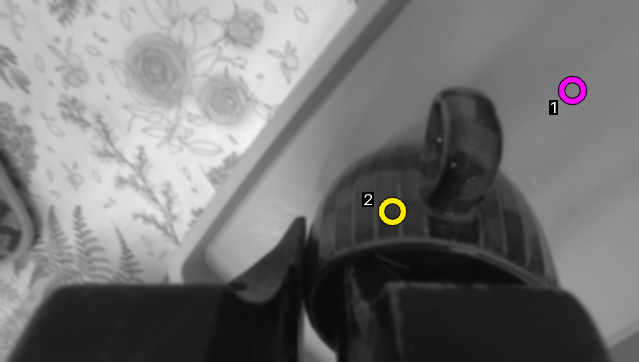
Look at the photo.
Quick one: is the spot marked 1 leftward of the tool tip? Nope.
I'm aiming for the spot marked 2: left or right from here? Right.
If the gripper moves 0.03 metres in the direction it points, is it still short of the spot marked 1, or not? Yep.
